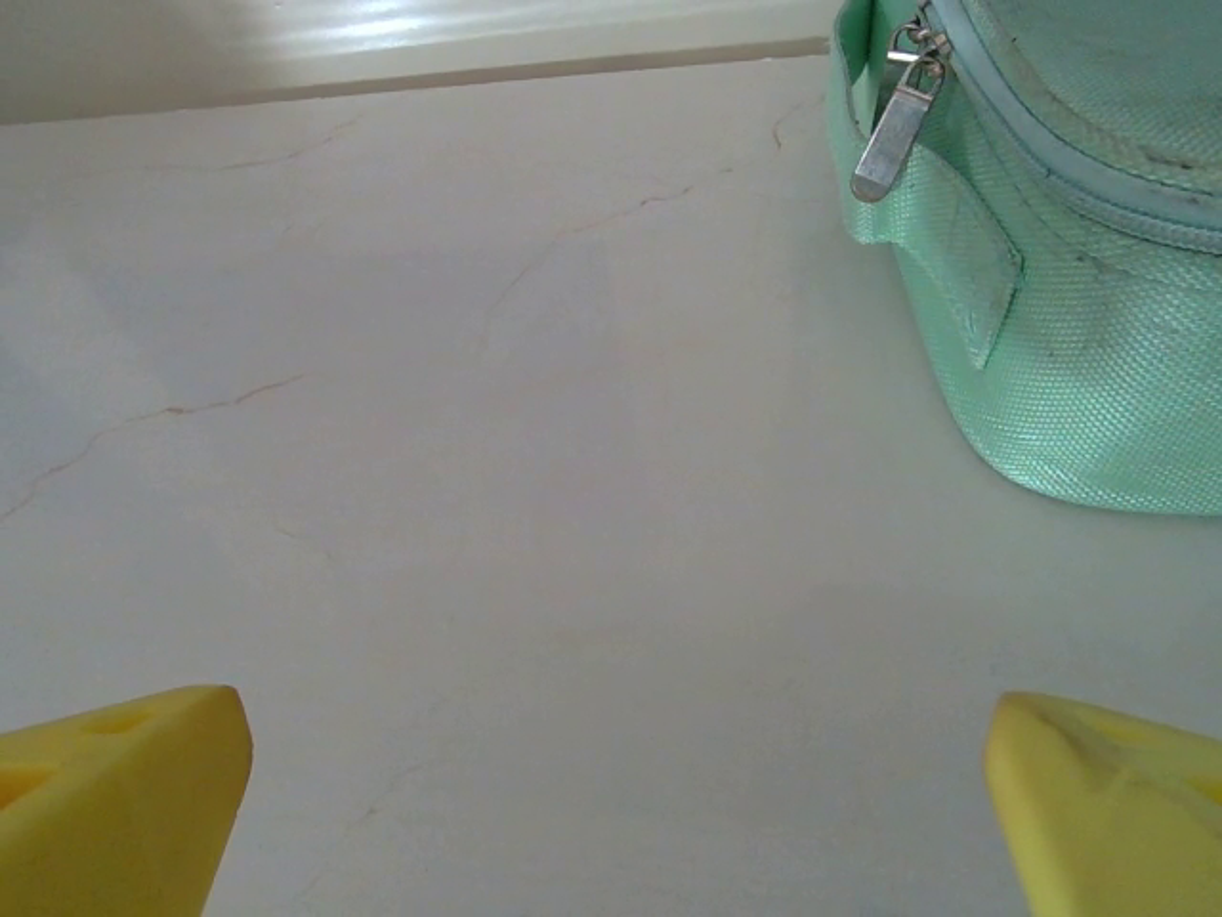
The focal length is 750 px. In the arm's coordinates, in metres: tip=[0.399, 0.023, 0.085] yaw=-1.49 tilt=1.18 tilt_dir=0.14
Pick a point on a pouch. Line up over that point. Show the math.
Pouch: pixel (1070, 268)
Spot straight below the gripper: (660, 861)
Offset right in the picture ≈ 0.088 m
Offset up in the picture ≈ 0.089 m
Picture right, in the arm's axes = (cos(yaw), sin(yaw)) = (cos(-1.49), sin(-1.49)) = (0.081, -0.997)
Picture up, in the arm's axes = (-sin(yaw), cos(yaw)) = (0.997, 0.081)
Move = offset right · picture right + offset up · picture up = 0.088 · (0.081, -0.997) + 0.089 · (0.997, 0.081) = (0.096, -0.081) m
Goal = tip + move = (0.399, 0.023) + (0.096, -0.081) = (0.495, -0.058) m
Distance to move = √(0.096² + (-0.081)²) = 0.126 m
Lined up before moving (within 0.02 m)? 0.126 ≥ 0.02, so no
